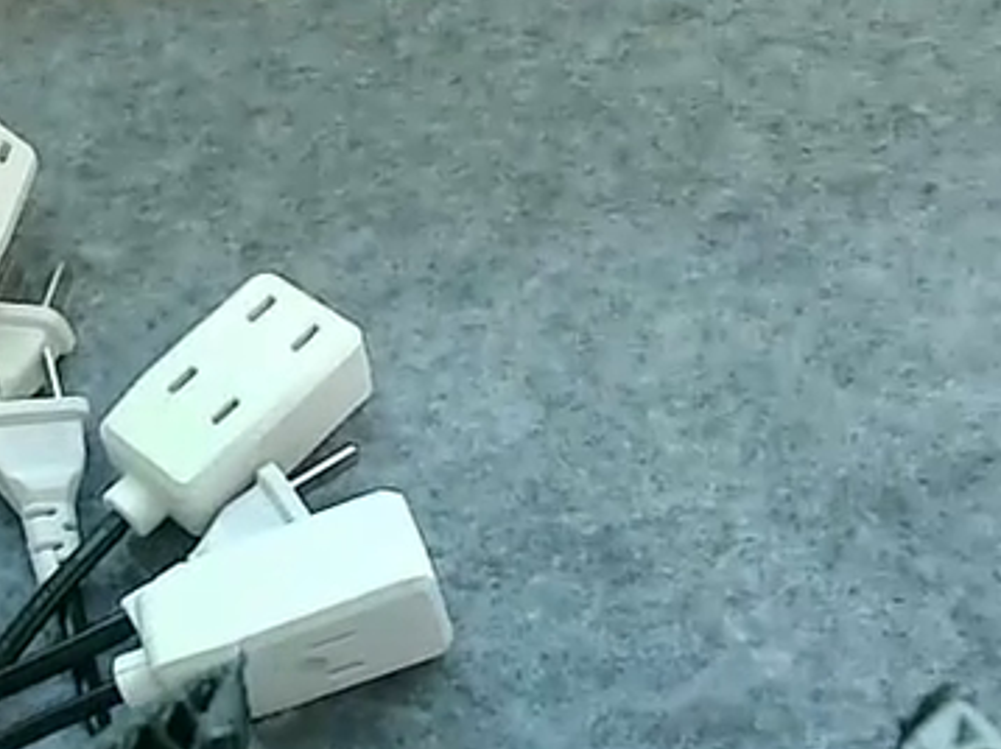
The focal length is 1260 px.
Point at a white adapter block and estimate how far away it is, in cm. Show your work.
Pixel: (322, 605)
Opposite edges: (114, 677), (431, 565)
Apparent size = √((431 - 114)² + (677 - 565)²) = 336 px
Actual size ≈ 5.9 cm
Distance from the camera = focal length × actual size / apparent size = 1260 × 5.9 / 336 = 22.1 cm
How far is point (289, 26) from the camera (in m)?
0.356
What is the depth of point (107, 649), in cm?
24.7
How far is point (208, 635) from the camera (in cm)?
21.4
